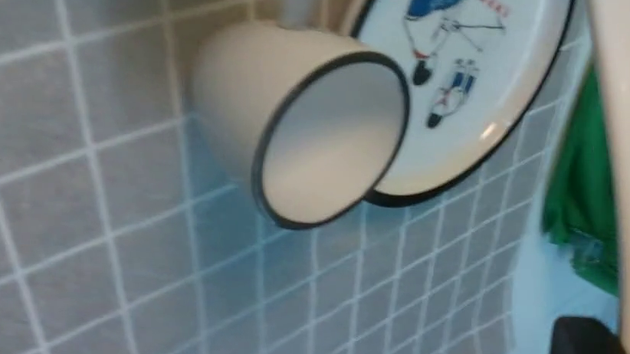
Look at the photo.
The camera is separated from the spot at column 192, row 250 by 0.363 meters.
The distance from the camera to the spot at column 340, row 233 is 0.434 meters.
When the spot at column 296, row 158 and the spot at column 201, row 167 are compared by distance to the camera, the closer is the spot at column 296, row 158.
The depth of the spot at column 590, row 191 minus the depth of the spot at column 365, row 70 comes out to 0.310 meters.
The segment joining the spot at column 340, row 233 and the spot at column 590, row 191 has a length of 0.260 meters.
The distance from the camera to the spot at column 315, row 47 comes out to 0.262 meters.
